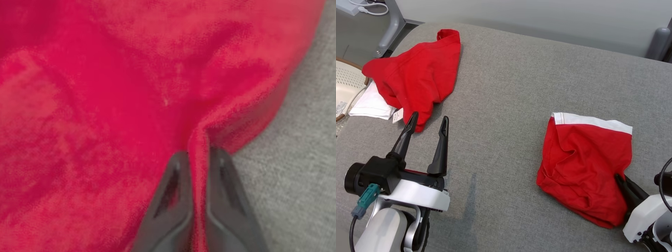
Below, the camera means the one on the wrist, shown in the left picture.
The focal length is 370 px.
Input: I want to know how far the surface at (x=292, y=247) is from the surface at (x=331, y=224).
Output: approximately 11 millimetres
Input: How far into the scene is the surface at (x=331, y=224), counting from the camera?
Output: approximately 84 millimetres
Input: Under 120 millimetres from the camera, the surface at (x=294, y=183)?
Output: yes
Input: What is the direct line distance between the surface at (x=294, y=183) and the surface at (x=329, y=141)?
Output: approximately 15 millimetres
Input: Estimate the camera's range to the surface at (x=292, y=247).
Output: approximately 85 millimetres
